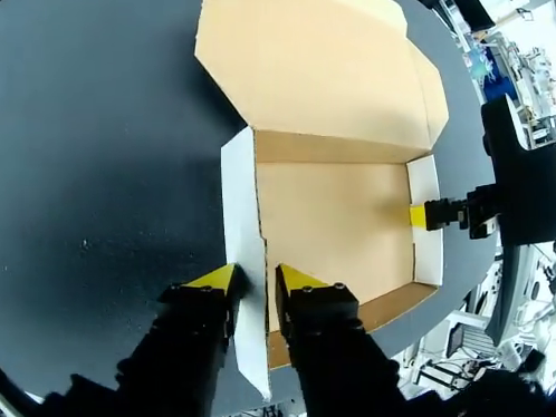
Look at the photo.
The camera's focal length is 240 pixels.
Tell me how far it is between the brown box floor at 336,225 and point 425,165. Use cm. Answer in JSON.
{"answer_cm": 12}
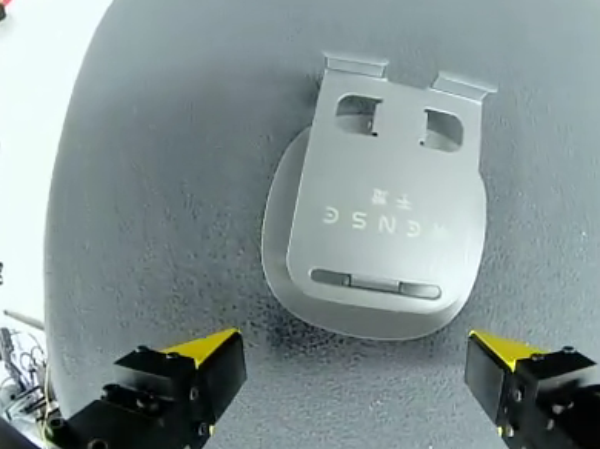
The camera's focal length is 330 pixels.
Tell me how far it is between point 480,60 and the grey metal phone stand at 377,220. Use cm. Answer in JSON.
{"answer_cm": 9}
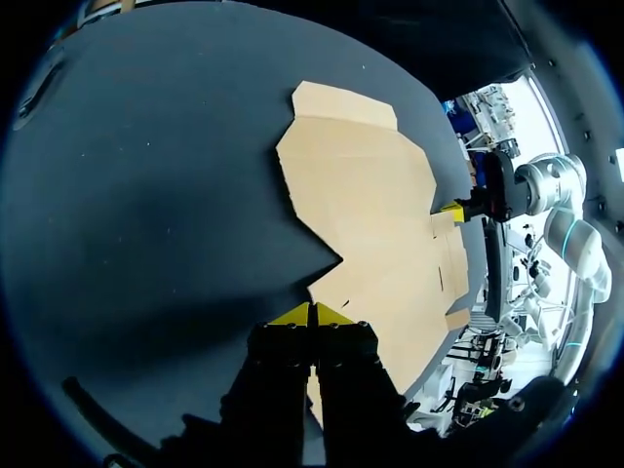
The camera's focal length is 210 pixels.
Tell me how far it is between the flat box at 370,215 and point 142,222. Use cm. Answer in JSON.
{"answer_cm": 19}
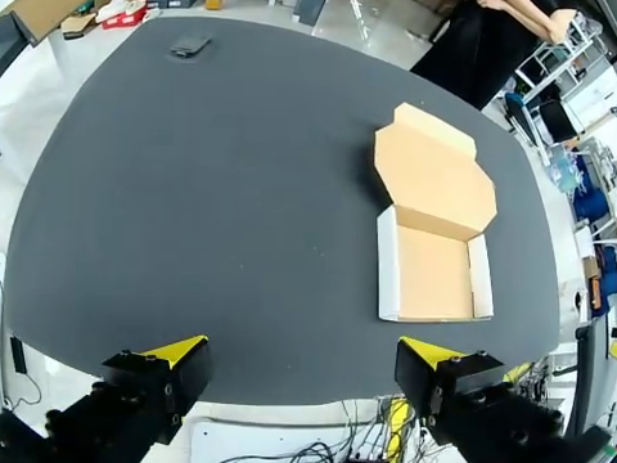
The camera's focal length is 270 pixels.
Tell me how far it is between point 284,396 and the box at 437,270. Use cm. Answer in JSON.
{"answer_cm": 28}
